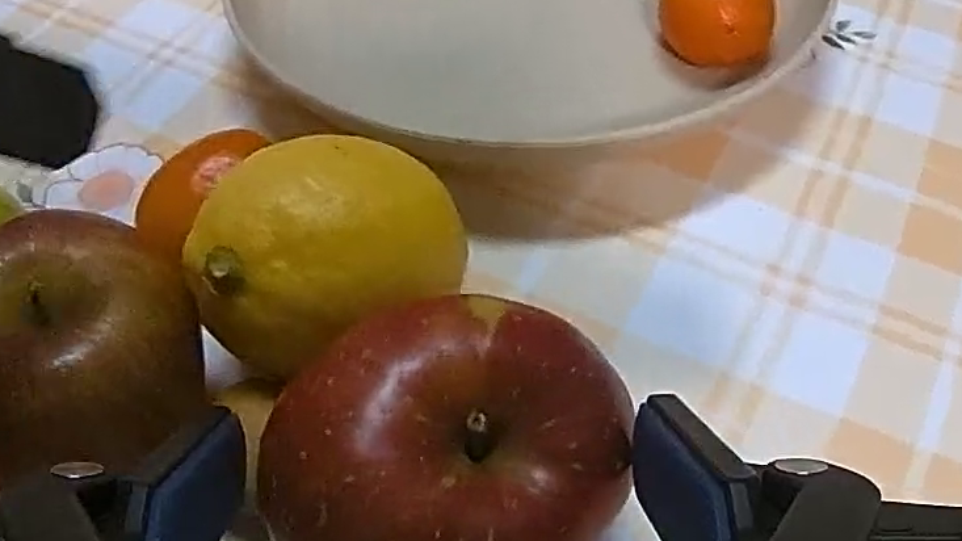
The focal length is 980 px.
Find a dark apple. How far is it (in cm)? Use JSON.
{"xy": [62, 344], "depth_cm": 17.5}
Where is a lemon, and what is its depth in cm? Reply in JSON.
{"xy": [318, 231], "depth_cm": 18.7}
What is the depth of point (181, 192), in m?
0.232
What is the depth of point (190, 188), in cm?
23.2
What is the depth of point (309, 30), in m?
0.311
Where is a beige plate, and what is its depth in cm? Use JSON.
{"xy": [507, 30], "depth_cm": 30.6}
